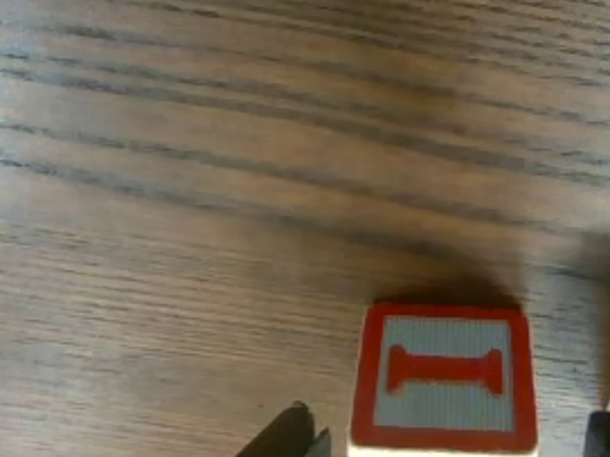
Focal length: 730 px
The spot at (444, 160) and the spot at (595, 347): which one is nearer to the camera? spot at (444, 160)
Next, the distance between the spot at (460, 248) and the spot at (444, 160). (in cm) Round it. 2
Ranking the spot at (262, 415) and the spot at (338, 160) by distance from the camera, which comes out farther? spot at (262, 415)
